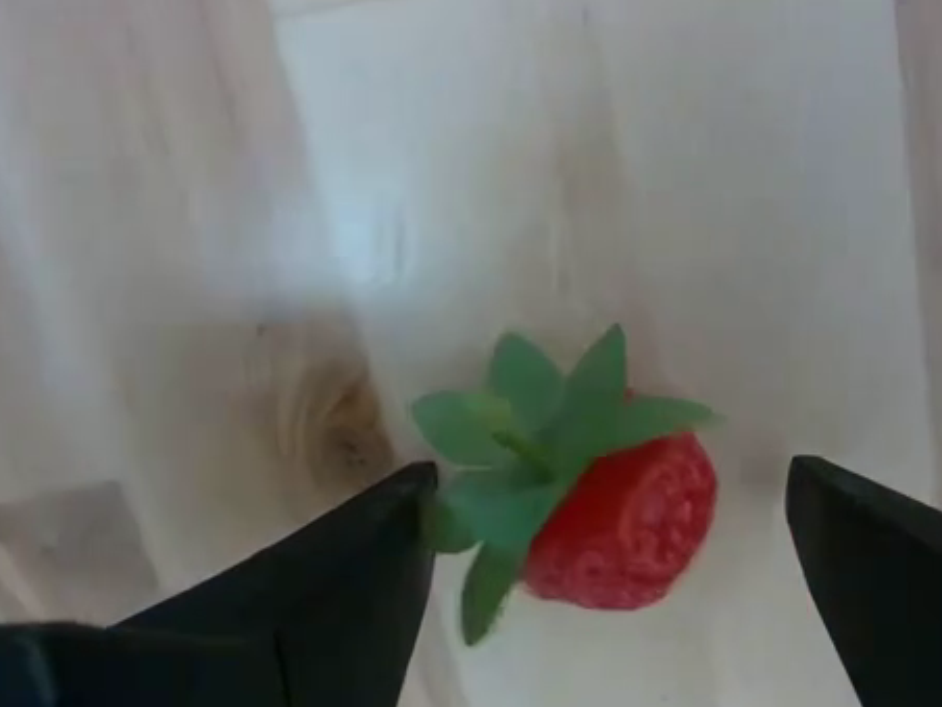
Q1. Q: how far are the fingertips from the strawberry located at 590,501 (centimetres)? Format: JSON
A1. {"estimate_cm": 0.8}

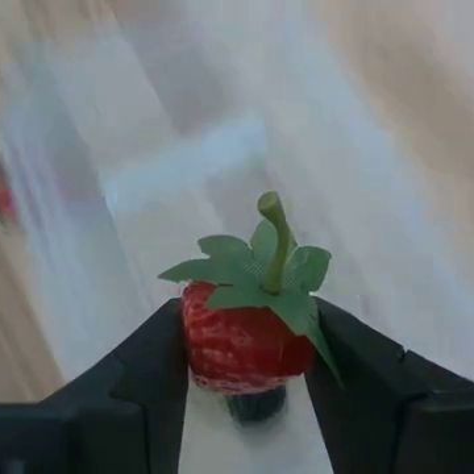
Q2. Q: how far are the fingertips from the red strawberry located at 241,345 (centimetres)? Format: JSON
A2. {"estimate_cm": 2.3}

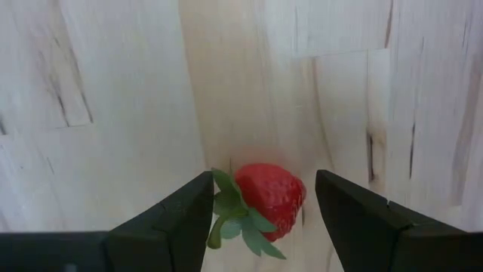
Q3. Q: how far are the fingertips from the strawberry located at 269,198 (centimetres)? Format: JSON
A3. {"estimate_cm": 0.9}

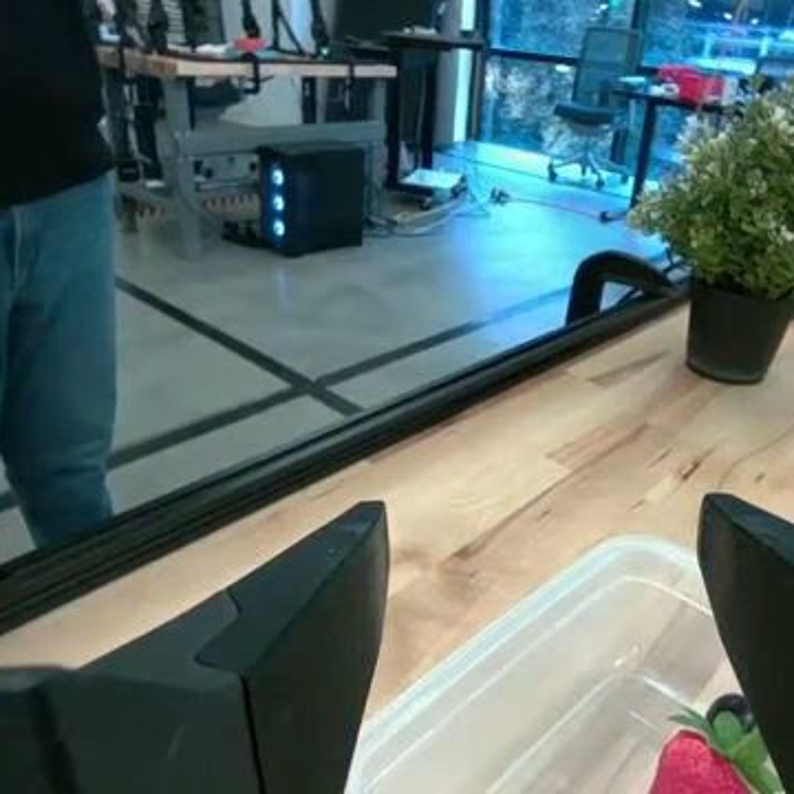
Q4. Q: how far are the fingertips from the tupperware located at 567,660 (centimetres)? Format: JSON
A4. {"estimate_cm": 18.4}

